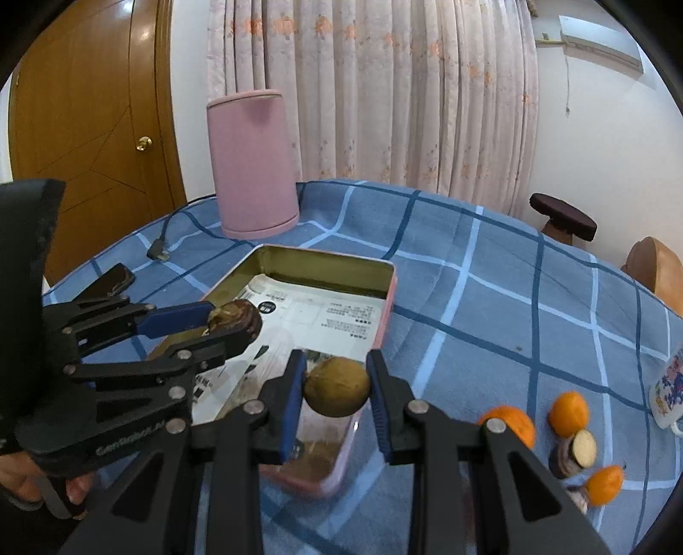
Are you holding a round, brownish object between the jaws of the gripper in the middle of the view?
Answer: Yes, you are.
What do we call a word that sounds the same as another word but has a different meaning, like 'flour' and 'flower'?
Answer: A word like that is called a homophone.
Find the depth of point (x=326, y=432).
Answer: Approx. 160 mm.
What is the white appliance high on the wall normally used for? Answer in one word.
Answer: Cooling
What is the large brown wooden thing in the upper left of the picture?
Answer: A wooden door
